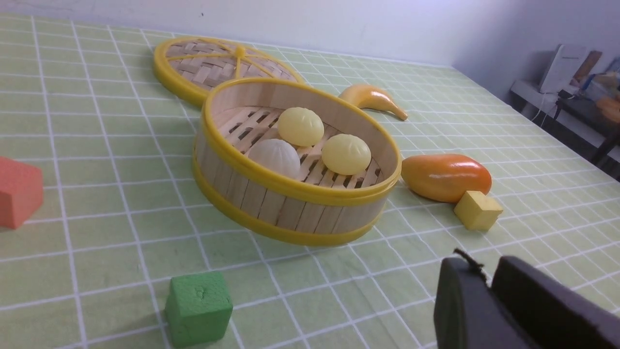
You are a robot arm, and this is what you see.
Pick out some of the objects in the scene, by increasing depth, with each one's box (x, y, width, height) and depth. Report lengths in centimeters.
- green block: [165, 272, 68, 76], 27.8 cm
- red block: [0, 157, 44, 72], 31.2 cm
- bamboo steamer basket: [193, 78, 208, 168], 38.4 cm
- white dumpling: [248, 139, 52, 40], 40.2 cm
- pale yellow dumpling: [322, 134, 49, 41], 45.7 cm
- pale yellow dumpling: [277, 107, 47, 39], 47.2 cm
- yellow block: [454, 191, 49, 40], 51.1 cm
- orange toy vegetable: [401, 154, 91, 49], 52.5 cm
- bamboo steamer lid: [154, 37, 150, 69], 57.4 cm
- yellow toy banana: [339, 84, 69, 37], 69.0 cm

